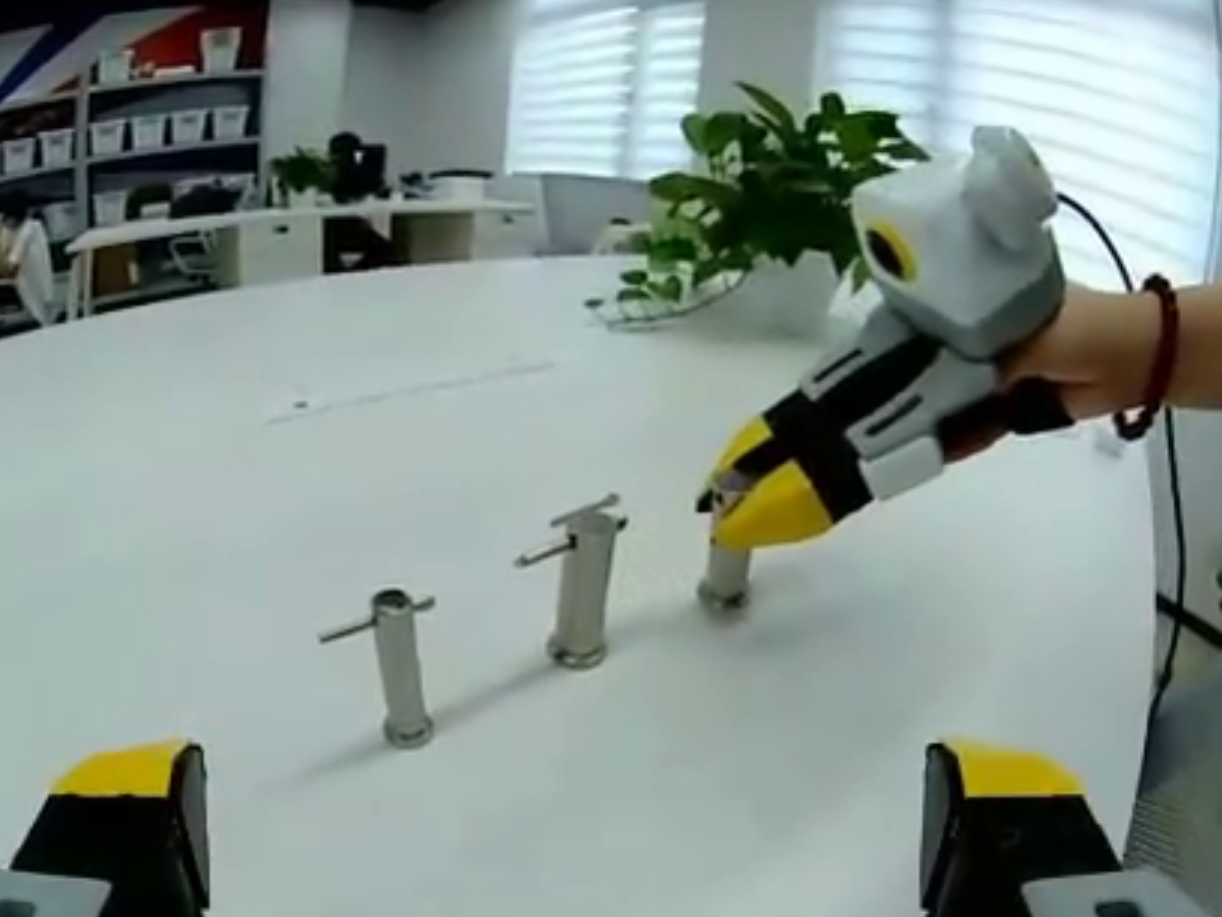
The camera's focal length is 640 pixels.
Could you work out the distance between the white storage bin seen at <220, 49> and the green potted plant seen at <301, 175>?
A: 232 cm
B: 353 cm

A

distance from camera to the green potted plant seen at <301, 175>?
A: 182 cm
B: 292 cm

B

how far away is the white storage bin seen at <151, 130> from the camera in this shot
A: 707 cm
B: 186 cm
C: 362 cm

C

